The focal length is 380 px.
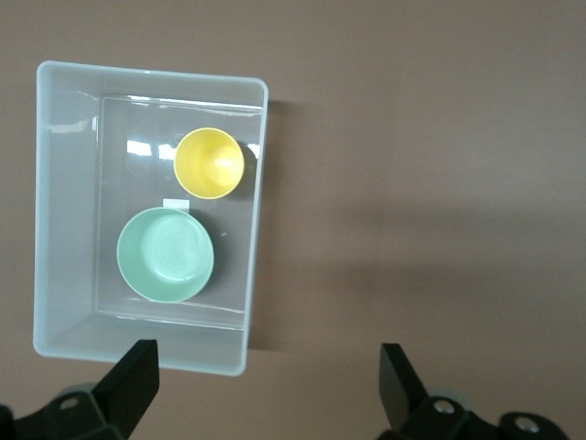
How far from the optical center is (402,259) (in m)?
0.498

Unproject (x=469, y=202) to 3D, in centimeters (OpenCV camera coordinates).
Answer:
(23.0, -2.3, 48.8)

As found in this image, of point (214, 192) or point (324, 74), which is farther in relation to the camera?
point (324, 74)

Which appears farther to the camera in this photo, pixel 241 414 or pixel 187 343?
pixel 241 414

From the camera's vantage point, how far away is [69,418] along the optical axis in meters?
0.098

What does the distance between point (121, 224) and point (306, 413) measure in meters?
0.364

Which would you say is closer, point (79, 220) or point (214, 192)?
point (214, 192)

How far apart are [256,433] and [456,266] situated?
362 millimetres

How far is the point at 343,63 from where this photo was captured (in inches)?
18.71

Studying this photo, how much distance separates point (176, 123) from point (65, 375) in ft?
1.271

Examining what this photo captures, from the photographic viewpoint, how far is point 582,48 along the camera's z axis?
0.465 metres

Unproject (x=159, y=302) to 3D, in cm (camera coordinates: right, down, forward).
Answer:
(-16.6, 10.3, 46.6)

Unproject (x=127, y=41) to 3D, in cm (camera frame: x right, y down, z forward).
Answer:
(-21.2, -22.9, 48.0)

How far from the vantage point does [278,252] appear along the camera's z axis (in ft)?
1.650

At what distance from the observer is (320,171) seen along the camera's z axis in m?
0.490

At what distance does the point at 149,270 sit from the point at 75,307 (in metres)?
0.102

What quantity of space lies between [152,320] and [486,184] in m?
0.483

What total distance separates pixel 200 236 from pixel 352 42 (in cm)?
31.7

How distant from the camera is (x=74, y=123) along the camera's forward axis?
0.449 meters

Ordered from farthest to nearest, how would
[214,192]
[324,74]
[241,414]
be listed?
[241,414], [324,74], [214,192]

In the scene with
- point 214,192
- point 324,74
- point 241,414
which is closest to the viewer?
point 214,192

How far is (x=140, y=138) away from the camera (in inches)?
19.42

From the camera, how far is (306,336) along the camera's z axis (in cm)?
51.3
